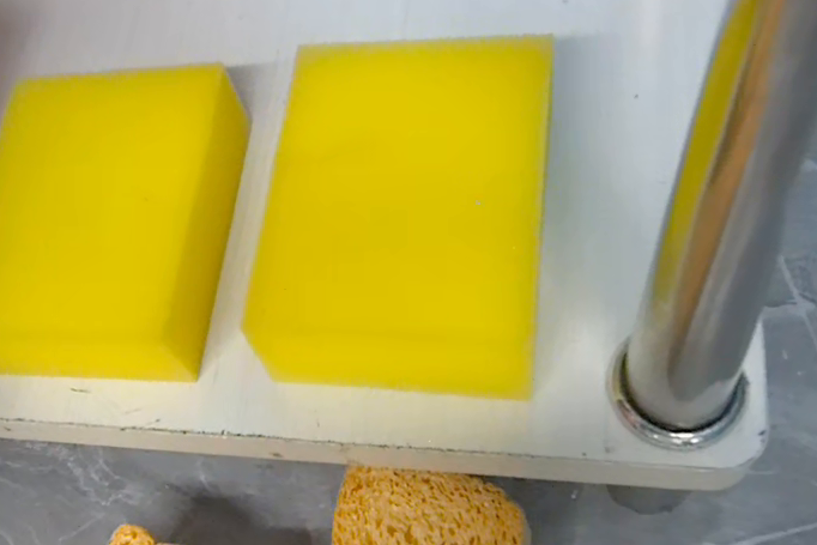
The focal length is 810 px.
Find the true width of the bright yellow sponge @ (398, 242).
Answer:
0.068 m
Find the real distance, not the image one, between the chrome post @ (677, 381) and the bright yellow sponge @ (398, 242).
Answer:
0.070 m
